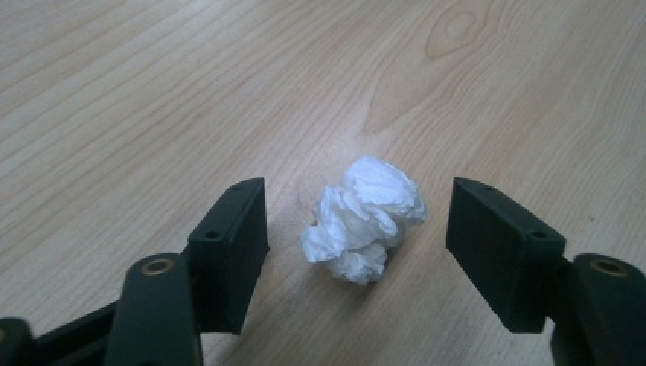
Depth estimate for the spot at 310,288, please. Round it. About 0.11 m from the camera.
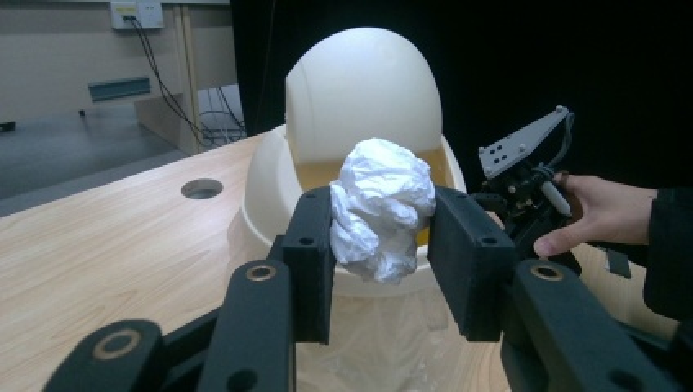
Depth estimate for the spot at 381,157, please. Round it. About 0.10 m from the camera.
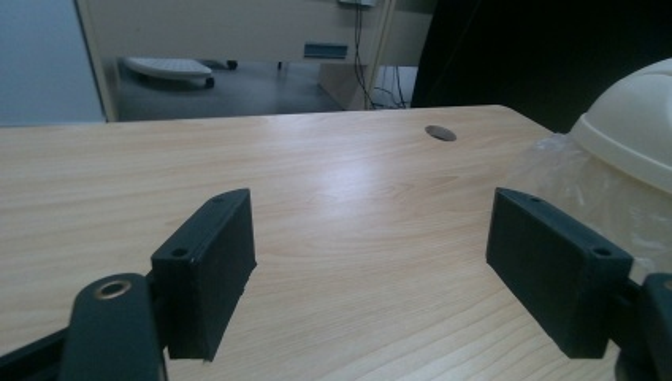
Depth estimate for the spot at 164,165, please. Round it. About 0.34 m from the camera.
